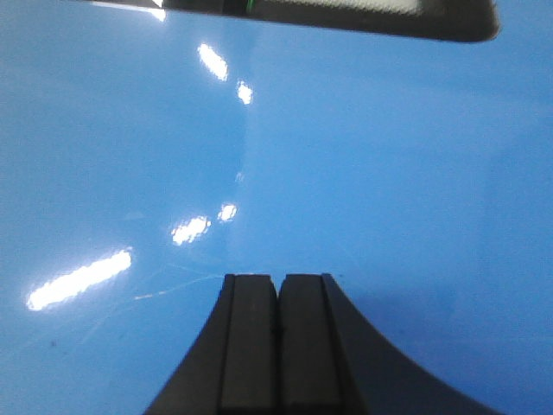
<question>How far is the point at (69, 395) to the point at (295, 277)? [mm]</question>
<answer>165 mm</answer>
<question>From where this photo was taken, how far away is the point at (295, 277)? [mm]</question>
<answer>106 mm</answer>
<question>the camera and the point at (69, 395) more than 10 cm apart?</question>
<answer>Yes</answer>
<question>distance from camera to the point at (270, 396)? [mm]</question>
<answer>70 mm</answer>
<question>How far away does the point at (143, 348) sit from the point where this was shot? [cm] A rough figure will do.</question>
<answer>21 cm</answer>
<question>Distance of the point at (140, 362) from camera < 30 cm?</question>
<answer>Yes</answer>
